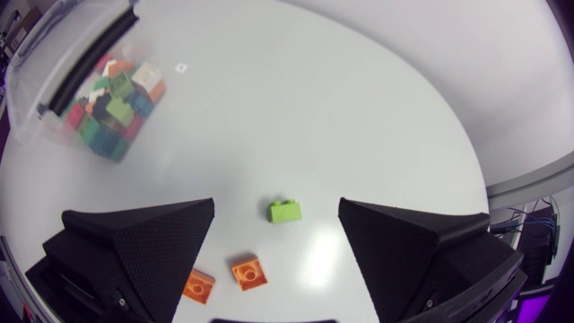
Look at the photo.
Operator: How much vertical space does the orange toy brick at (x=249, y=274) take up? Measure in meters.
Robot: 0.024 m
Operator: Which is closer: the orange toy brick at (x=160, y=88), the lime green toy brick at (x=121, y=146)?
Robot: the lime green toy brick
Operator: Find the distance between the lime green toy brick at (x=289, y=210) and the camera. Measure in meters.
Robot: 0.211 m
